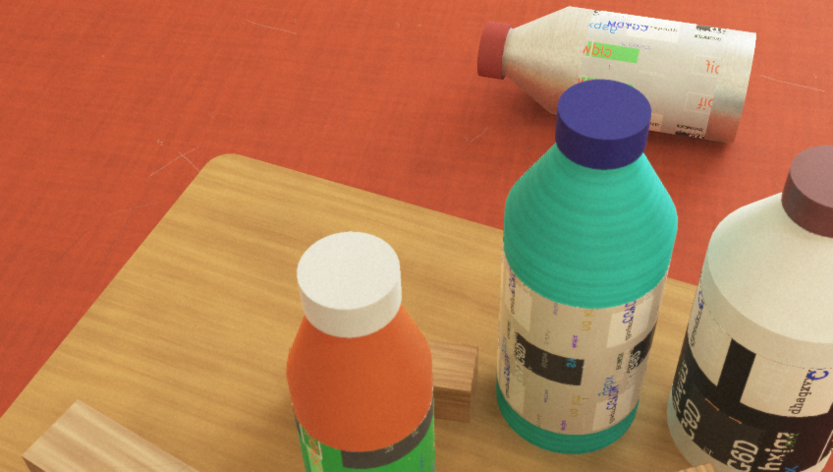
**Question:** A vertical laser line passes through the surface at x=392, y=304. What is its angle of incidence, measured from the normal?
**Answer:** About 90°

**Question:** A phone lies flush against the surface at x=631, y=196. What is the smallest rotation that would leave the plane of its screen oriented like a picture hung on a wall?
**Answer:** About 29°

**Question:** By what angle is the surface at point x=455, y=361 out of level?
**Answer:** About 0°

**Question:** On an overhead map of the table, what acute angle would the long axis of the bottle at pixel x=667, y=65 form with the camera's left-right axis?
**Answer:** About 16°

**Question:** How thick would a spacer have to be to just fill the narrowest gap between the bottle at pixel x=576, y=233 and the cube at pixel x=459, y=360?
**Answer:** About 0.3 in

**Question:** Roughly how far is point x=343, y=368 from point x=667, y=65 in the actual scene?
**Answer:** About 11.3 in

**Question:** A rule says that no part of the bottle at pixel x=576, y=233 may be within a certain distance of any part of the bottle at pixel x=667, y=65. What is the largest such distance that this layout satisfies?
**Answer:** About 5.2 in

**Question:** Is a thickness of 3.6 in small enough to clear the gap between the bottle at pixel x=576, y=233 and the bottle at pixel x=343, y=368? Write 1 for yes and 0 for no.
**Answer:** 0

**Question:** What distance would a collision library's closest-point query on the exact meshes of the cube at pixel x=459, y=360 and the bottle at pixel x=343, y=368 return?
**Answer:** About 1.1 in

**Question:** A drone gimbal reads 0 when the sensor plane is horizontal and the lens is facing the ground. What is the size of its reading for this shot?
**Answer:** About 43°

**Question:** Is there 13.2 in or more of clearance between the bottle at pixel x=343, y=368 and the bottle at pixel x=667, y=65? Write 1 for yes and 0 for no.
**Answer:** 0

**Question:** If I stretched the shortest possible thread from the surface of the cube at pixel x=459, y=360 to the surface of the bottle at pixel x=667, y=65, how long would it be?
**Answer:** About 6.5 in

